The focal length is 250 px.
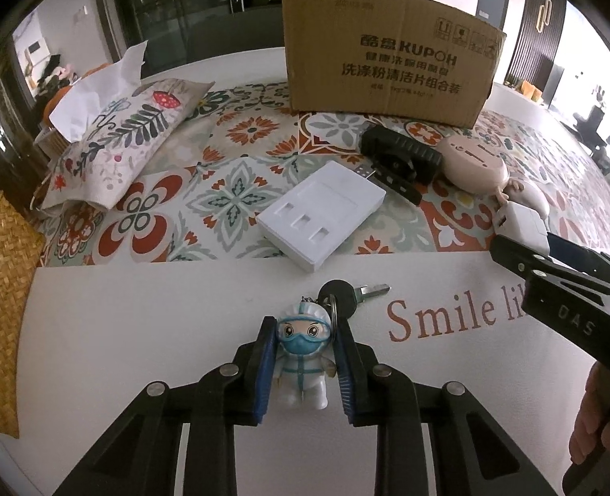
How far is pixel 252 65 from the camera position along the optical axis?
36.7 cm

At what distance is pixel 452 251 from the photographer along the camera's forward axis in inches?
5.93

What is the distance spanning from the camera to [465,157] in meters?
0.16

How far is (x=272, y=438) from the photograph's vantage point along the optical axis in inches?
3.84

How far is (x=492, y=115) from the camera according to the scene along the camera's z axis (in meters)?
0.29

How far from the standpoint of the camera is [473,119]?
0.22 metres

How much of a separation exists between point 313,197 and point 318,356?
96 millimetres

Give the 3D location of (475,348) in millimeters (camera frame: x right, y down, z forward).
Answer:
(105, 60, 115)

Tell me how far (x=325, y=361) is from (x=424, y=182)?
0.517ft

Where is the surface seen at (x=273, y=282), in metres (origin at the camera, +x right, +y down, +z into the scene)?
(-0.018, 0.020, 0.142)

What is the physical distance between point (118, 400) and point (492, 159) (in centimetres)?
33.0

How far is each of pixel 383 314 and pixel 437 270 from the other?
0.05 meters

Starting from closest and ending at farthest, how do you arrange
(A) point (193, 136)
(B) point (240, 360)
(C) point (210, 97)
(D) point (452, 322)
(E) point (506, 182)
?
1. (B) point (240, 360)
2. (D) point (452, 322)
3. (E) point (506, 182)
4. (A) point (193, 136)
5. (C) point (210, 97)

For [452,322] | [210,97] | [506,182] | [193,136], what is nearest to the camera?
[452,322]

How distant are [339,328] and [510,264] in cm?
11.6

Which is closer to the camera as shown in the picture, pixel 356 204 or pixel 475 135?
pixel 356 204

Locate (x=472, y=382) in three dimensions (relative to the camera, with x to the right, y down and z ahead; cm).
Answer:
(10.0, 7.8, 10.5)

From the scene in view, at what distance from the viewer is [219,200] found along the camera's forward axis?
178 millimetres

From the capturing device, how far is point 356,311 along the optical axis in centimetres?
13.2

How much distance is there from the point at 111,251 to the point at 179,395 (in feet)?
0.53

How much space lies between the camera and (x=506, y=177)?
14.9 cm

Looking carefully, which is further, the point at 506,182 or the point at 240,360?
the point at 506,182

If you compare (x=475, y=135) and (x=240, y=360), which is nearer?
(x=240, y=360)
